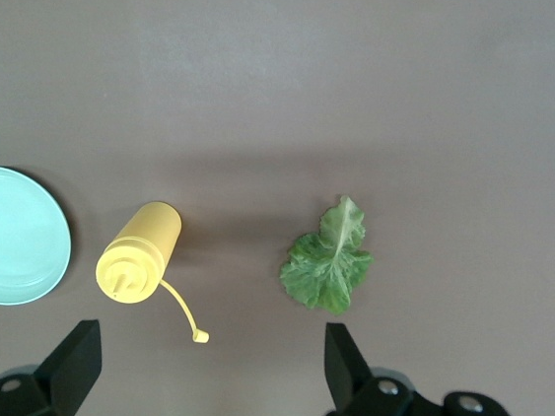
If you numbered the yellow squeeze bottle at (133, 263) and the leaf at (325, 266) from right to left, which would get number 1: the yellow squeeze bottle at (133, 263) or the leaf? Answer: the leaf
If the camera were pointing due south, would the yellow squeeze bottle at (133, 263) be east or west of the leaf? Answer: east
